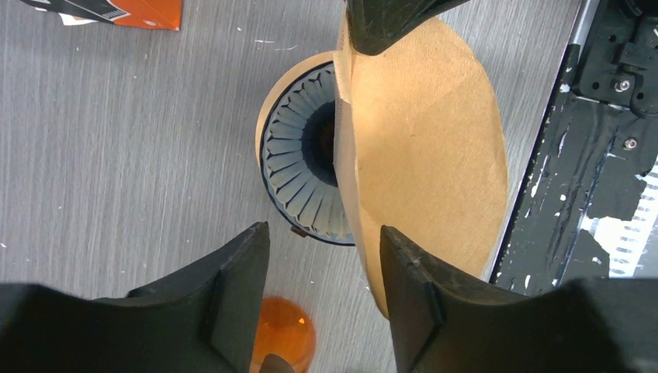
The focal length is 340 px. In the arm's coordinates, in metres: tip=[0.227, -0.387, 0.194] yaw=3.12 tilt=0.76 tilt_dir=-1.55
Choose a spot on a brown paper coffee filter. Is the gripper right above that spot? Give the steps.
Brown paper coffee filter: pixel (419, 147)
Where the gripper would land: (327, 211)
Offset right in the picture ≈ 0.043 m
Offset up in the picture ≈ 0.036 m
Picture right, in the arm's axes = (cos(yaw), sin(yaw)) = (cos(3.12), sin(3.12)) = (-1.000, 0.022)
Picture up, in the arm's axes = (-sin(yaw), cos(yaw)) = (-0.022, -1.000)
Move = offset right × picture right + offset up × picture up = 0.043 × (-1.000, 0.022) + 0.036 × (-0.022, -1.000) = (-0.044, -0.035) m
Goal = tip + move = (0.227, -0.387) + (-0.044, -0.035) = (0.183, -0.422) m
Distance to move = √((-0.044)² + (-0.035)²) = 0.056 m
Lined up (within 0.02 m)? 0.056 ≥ 0.02, so no
